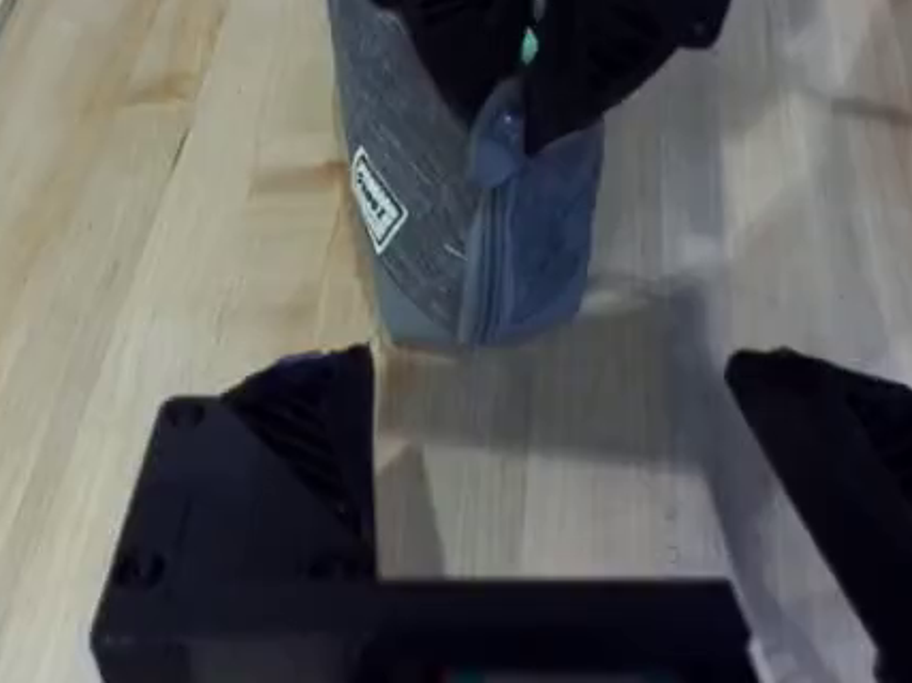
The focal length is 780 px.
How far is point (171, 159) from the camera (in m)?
0.387
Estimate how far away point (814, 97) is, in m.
0.319
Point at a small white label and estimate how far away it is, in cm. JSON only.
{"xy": [379, 205], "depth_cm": 26.7}
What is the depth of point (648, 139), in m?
0.327
